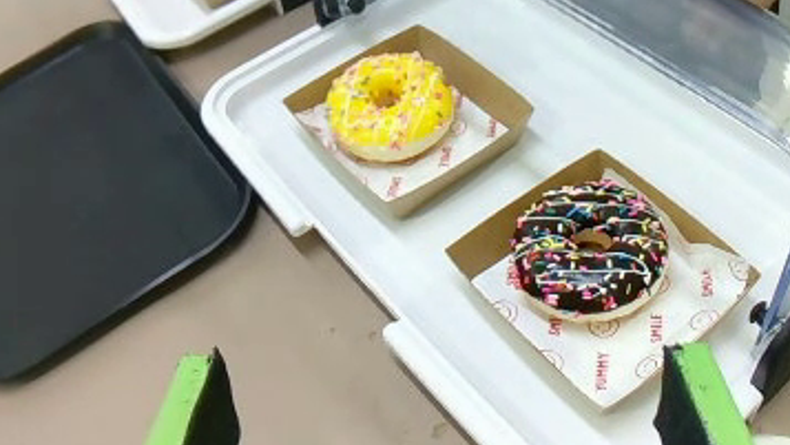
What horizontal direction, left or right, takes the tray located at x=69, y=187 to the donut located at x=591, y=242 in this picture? right
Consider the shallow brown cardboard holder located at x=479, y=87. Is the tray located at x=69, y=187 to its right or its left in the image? left
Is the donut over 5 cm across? yep
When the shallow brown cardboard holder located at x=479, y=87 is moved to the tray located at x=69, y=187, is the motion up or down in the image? down
